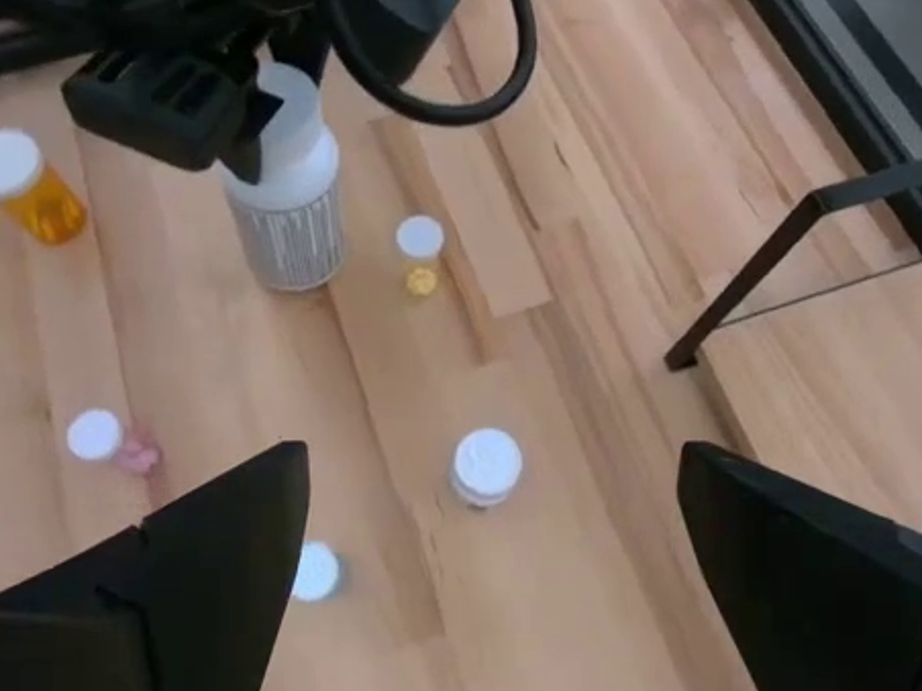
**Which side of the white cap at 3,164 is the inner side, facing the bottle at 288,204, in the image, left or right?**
Right.

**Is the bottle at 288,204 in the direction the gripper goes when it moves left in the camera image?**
Yes.

